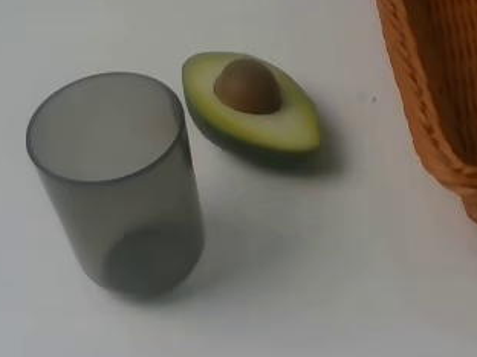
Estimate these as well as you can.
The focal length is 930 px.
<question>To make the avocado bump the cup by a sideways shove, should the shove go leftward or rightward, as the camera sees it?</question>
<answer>leftward</answer>
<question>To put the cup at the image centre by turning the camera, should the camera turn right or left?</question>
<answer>left</answer>
